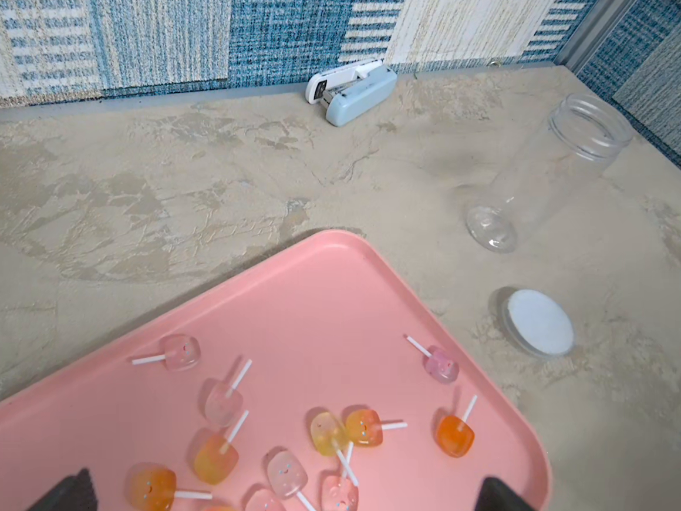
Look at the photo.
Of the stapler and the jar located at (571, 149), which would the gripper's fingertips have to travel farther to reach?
the stapler
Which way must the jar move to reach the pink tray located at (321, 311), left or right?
left
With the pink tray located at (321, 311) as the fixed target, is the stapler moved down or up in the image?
down
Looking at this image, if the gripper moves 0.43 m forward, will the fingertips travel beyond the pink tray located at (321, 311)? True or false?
true
